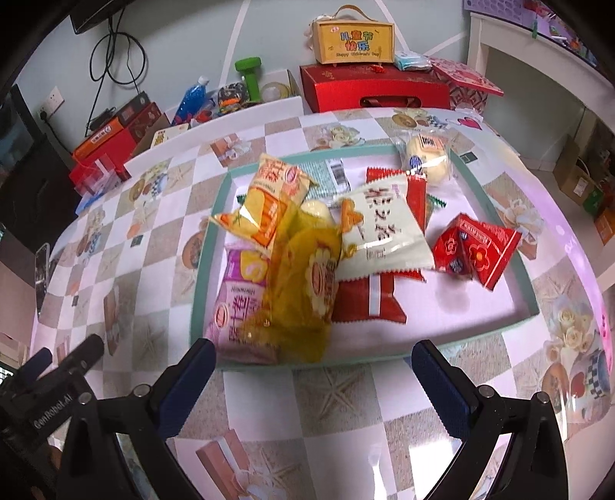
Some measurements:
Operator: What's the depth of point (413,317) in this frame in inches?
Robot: 7.0
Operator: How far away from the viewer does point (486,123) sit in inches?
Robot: 17.1
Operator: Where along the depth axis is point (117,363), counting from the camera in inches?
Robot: 7.6
